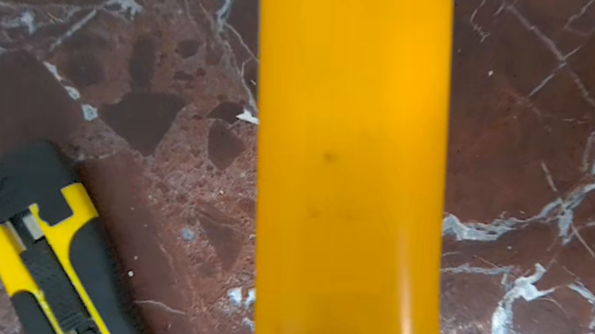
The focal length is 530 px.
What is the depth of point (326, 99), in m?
0.069
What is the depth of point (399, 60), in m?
0.069
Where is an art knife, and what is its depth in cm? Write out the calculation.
Pixel: (354, 151)
Edge pixels: (258, 200), (444, 199)
Apparent size = √((444 - 258)² + (200 - 199)²) = 186 px
True size ≈ 2.6 cm
Depth = focal length · true size / apparent size = 530 · 2.6 / 186 = 7.4 cm
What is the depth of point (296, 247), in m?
0.072
